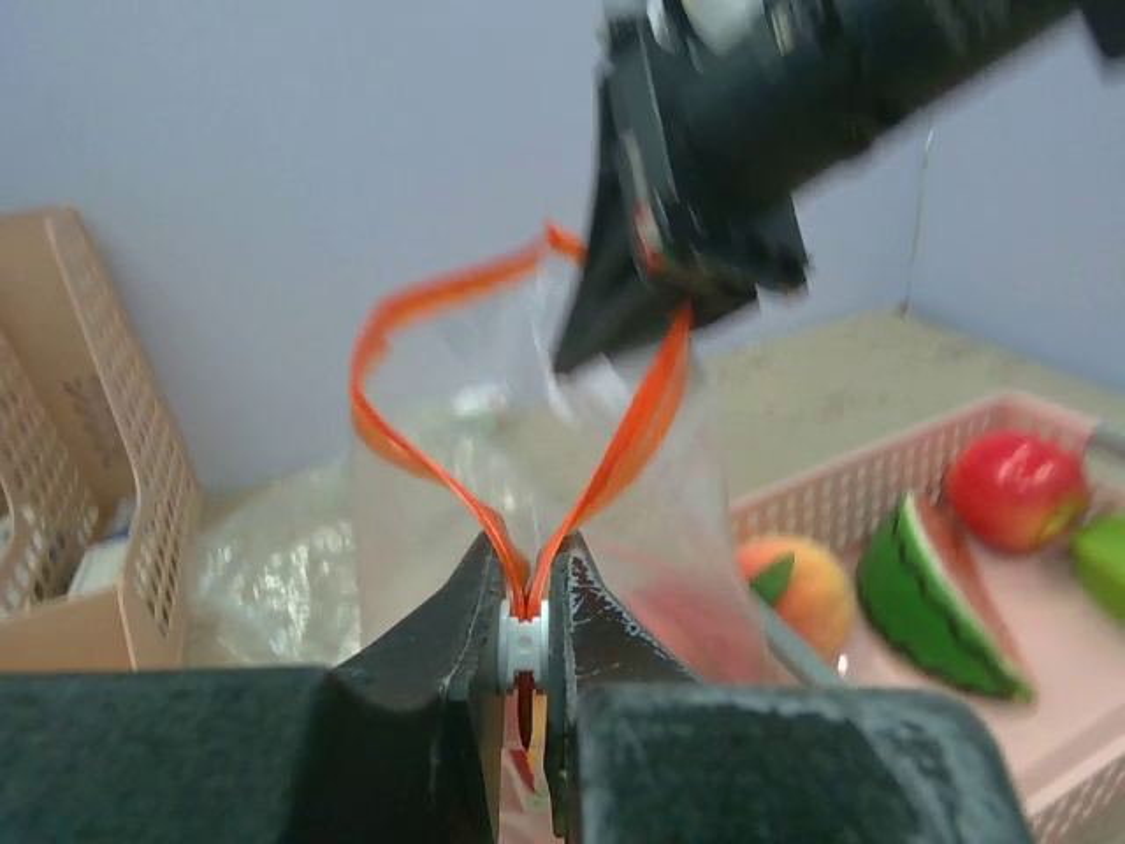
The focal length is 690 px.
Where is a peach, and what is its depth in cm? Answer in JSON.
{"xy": [795, 572], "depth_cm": 36.3}
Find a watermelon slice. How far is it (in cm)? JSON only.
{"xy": [923, 596], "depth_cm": 38.0}
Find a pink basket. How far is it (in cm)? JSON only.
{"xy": [1064, 748], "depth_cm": 34.4}
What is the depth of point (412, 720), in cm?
4.1
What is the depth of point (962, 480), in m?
0.456
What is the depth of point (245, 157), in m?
0.566
